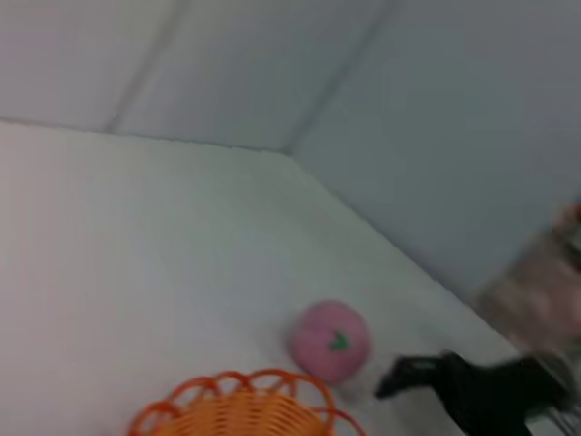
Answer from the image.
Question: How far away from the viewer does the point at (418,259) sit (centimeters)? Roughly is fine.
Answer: Looks like 82 cm.

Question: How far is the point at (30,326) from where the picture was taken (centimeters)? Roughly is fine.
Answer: Close to 30 cm.

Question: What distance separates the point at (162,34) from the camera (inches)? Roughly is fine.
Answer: Around 20 in.

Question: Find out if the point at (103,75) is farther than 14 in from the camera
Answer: yep

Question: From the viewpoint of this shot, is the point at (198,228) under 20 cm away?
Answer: nope

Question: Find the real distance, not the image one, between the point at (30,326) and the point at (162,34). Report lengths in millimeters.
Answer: Straight line: 318 mm.

